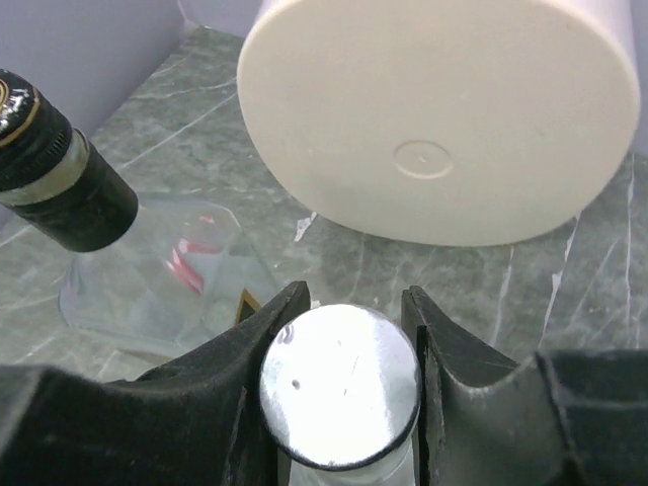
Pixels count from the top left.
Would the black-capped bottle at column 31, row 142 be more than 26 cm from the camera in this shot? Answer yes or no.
no

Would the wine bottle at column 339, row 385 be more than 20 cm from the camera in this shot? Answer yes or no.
no

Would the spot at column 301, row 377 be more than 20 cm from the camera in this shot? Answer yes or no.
no

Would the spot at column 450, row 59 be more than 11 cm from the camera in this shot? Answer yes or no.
yes

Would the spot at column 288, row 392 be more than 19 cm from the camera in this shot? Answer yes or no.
no

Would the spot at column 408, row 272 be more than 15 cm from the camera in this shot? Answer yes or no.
yes

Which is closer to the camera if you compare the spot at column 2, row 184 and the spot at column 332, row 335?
the spot at column 332, row 335

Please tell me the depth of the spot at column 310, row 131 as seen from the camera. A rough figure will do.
roughly 27 cm

